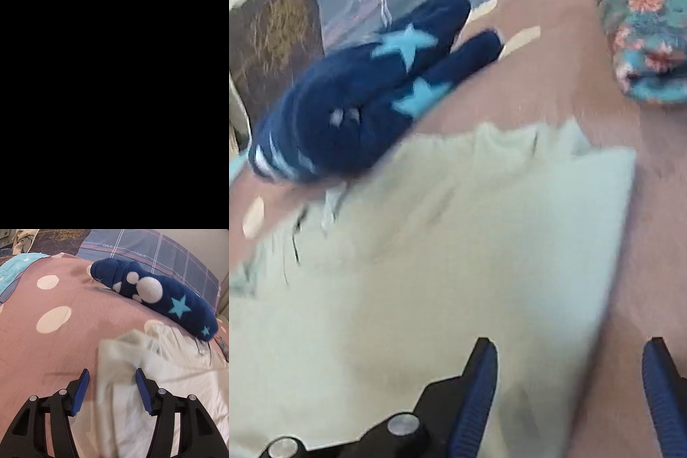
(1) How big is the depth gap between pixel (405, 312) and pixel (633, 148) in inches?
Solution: 1.8
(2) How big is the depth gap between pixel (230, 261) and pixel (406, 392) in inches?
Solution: 19.8
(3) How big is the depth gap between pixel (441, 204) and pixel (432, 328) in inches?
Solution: 1.9
